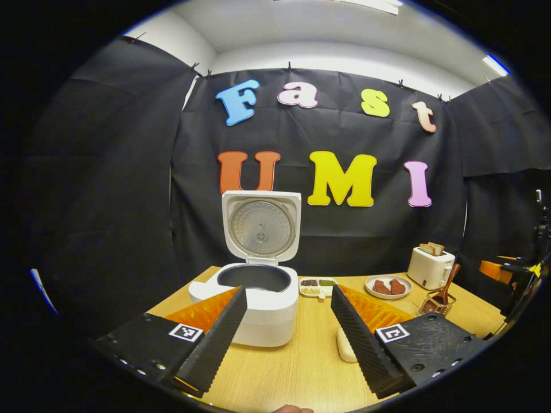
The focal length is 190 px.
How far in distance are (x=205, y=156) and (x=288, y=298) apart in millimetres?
869

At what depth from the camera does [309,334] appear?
368mm

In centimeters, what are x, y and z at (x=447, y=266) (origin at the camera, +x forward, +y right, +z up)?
(42.2, 64.1, -26.1)

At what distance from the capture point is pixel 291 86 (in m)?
0.848

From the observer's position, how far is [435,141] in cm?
71.9

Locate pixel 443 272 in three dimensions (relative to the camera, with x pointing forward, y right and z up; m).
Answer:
(0.429, 0.624, -0.286)

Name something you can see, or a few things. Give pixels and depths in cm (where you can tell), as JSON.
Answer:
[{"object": "tabletop", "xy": [298, 367]}, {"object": "rice cooker", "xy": [252, 298], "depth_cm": 31.5}]

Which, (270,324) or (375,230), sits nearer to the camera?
(270,324)

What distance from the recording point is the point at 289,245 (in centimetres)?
56.1

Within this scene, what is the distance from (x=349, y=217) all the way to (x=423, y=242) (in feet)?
1.566

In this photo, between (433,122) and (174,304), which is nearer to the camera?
(174,304)

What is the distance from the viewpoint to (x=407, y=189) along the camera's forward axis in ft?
2.573

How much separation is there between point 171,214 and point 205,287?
2.384ft

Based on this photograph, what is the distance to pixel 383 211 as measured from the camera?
0.823m

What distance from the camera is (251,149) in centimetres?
88.6

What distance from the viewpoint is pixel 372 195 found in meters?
0.839

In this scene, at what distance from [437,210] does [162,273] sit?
5.152ft
